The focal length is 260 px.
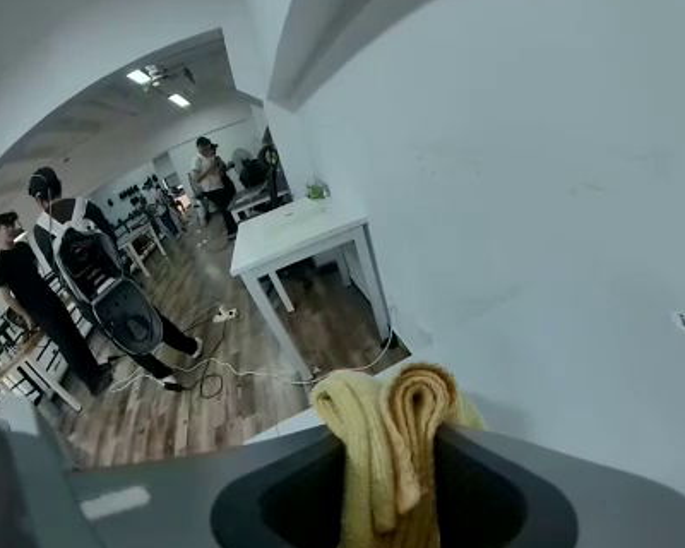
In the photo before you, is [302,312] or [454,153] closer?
[454,153]

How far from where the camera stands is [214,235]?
497.1 centimetres

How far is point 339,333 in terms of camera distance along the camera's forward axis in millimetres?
1689

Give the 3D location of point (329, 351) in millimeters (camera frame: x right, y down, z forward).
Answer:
(-89, 481, 1578)

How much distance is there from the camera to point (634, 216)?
17.2 centimetres

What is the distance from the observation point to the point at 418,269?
80.5cm

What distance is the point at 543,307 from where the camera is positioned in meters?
0.347

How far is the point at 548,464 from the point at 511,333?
50.4 centimetres

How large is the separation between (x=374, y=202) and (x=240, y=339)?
5.192ft

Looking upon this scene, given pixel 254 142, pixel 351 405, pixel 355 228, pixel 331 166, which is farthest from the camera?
pixel 254 142

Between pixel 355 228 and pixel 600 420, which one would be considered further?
pixel 355 228

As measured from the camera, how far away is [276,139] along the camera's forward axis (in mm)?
1934

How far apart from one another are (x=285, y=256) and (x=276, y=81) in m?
0.999

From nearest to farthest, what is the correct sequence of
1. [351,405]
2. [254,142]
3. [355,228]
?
[351,405], [355,228], [254,142]

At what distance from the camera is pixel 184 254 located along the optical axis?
4.705 meters

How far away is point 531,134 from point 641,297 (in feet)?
0.853

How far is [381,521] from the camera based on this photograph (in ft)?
0.224

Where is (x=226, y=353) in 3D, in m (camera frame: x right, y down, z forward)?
(-0.904, 0.589, 1.918)

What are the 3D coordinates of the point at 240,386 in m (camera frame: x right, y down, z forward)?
(-0.683, 0.707, 1.587)

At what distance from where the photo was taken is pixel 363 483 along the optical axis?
0.072 meters

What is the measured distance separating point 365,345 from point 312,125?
1353 millimetres

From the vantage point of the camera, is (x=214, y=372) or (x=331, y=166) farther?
(x=214, y=372)

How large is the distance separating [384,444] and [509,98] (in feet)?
1.431
